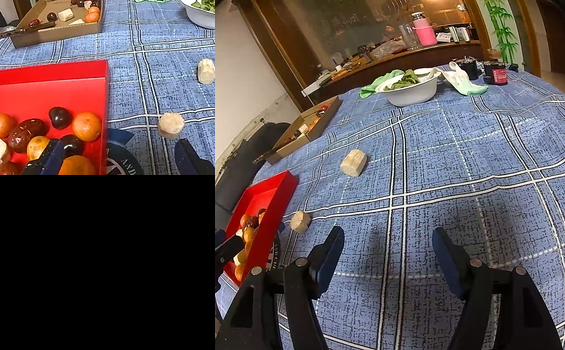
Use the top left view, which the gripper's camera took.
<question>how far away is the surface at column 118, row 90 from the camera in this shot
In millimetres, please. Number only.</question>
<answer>269</answer>
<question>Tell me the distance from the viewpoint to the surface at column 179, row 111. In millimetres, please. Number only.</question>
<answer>228</answer>
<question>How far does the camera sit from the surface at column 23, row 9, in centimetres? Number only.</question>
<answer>130</answer>
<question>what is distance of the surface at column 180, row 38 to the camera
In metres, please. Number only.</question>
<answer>0.34</answer>
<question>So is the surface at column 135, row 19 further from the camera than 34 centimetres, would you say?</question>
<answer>yes</answer>
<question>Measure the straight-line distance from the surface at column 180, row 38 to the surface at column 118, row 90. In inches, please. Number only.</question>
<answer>7</answer>
